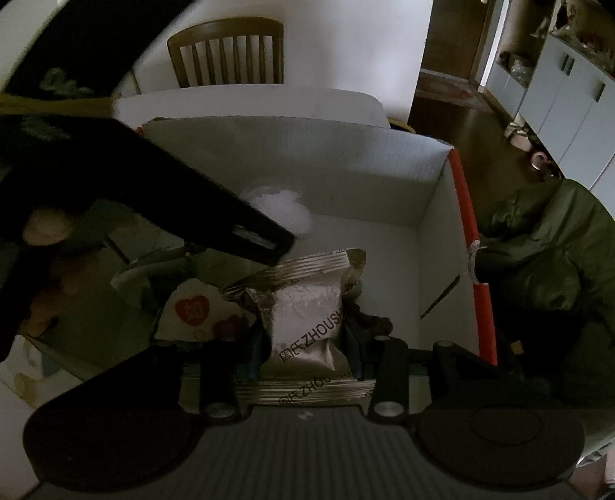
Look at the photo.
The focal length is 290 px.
Check: the surface at (x=342, y=437) nearer than 10cm to camera? (yes/no)
Yes.

The white box at (x=384, y=169) vs the surface at (x=530, y=179): is the first one nearer the camera? (yes/no)
It may not be in the frame, in which case answer "can't see it".
Yes.

At which pixel can you see the silver snack packet, and how far away, in cm? It may not be in the frame, in which case answer "can't see it".
(x=304, y=320), 11cm

